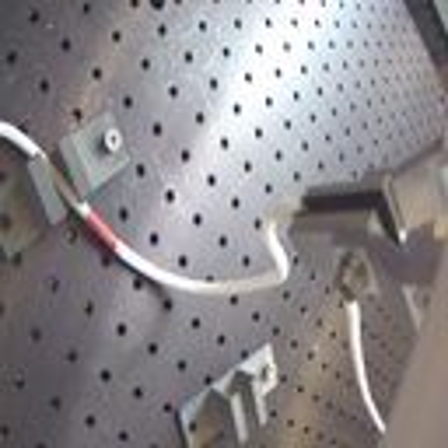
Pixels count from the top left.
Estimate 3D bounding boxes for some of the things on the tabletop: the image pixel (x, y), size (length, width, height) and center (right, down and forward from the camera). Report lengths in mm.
gray plastic bracket: [82, 155], [42, 28, 21], [-76, -30, 204] mm

